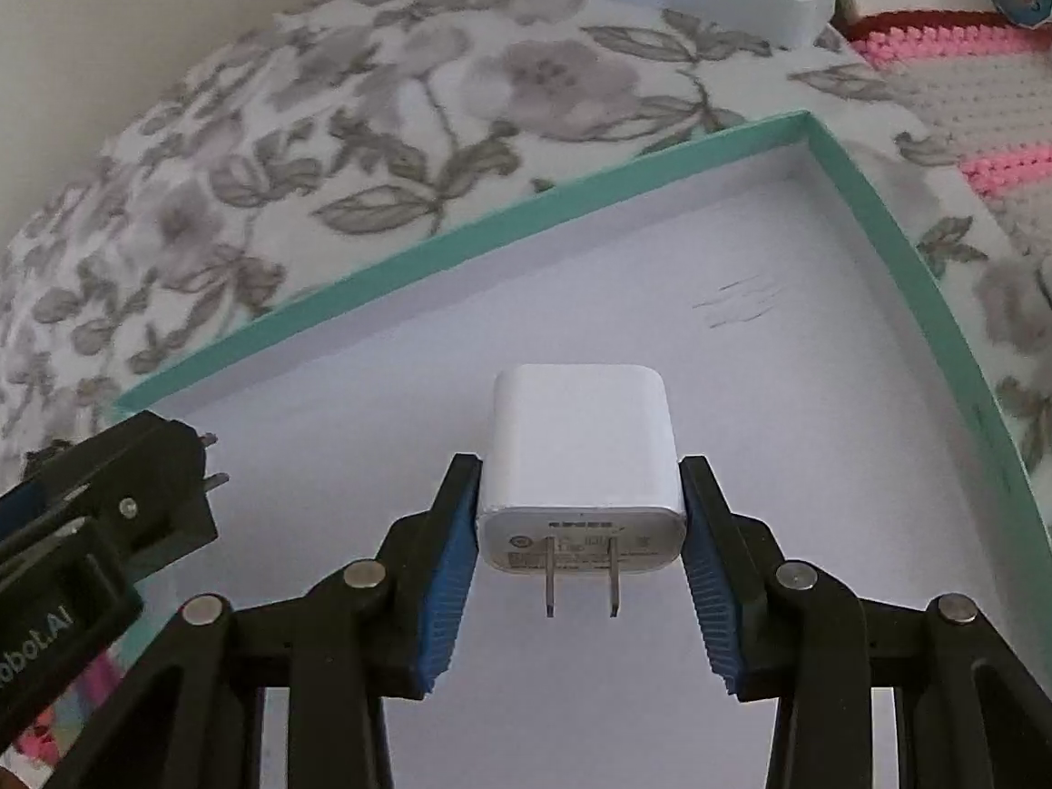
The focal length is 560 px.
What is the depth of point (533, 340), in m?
0.177
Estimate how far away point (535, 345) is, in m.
0.177
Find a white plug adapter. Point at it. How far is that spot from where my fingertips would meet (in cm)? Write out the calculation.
Where the fingertips would meet: pixel (577, 476), depth ≈ 12.9 cm
White plug adapter: pixel (580, 470), depth ≈ 10.6 cm
Forward = object depth - fingertip depth = 10.6 - 12.9 = -2.3 cm
Right of the fingertips ≈ 0.0 cm
Down from the fingertips ≈ -0.8 cm
Total distance = √(forward² + right² + down²) = √((-2.3)² + 0.0² + (-0.8)²) = 2.4 cm
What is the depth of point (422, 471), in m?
0.167
